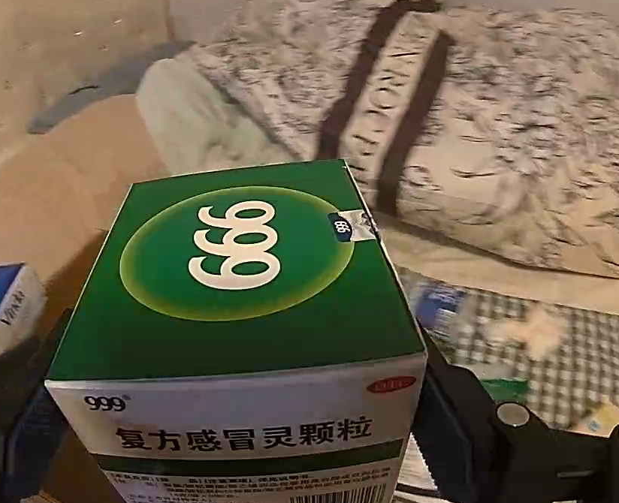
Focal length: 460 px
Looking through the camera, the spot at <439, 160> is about 57.4cm away.
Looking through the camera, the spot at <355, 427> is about 9.3cm away.
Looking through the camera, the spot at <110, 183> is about 64.2cm away.
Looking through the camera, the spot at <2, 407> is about 6.8cm away.
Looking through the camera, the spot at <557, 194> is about 54.4cm away.
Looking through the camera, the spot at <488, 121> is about 56.3cm away.
